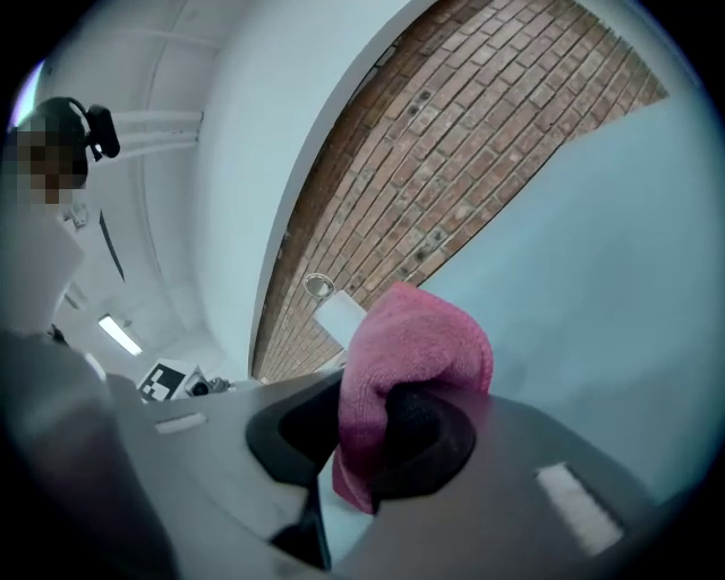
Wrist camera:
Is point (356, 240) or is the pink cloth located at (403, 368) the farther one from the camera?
Point (356, 240)
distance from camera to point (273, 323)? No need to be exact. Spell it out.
One thousand three hundred seventy-nine millimetres
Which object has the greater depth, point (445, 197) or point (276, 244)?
Point (276, 244)
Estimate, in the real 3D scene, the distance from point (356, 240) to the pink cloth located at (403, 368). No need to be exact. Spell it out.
Six hundred seventy-three millimetres
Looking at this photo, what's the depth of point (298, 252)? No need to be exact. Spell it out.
Eight hundred ninety-one millimetres
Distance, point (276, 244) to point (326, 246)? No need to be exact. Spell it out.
Three hundred five millimetres
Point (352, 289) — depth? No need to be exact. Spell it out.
Eight hundred sixteen millimetres
